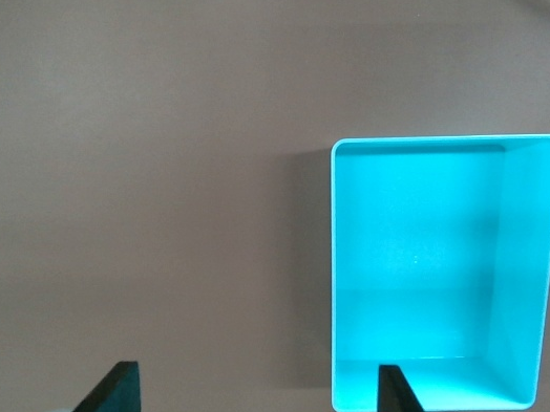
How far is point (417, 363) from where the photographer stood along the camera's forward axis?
55.2 centimetres

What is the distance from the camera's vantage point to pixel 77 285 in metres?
0.56

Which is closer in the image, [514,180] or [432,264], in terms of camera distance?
[514,180]

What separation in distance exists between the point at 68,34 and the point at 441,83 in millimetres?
456

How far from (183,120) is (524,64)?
0.42 metres

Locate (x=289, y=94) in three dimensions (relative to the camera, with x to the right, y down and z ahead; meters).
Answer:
(0.018, -0.136, 0.505)

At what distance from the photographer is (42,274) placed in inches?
21.98

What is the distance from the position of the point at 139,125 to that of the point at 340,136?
253mm

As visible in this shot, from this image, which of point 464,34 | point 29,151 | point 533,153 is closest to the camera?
point 533,153

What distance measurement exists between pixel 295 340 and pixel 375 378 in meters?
0.12

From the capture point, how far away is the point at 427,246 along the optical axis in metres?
0.53

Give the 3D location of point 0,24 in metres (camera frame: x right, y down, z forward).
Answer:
(-0.330, -0.218, 0.506)

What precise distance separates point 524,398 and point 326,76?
18.00 inches

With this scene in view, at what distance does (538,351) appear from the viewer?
44.6 centimetres

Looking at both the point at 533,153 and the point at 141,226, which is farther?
the point at 141,226

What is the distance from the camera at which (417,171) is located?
1.684ft

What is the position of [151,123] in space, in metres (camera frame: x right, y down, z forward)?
(-0.154, -0.103, 0.518)

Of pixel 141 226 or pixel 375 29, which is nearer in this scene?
pixel 375 29

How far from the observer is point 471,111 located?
0.50 m

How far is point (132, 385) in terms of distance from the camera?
144 mm

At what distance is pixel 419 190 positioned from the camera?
0.52 metres

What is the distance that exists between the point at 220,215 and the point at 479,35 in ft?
1.27

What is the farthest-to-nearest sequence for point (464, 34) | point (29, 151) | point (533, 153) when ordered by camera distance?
point (29, 151) > point (464, 34) > point (533, 153)
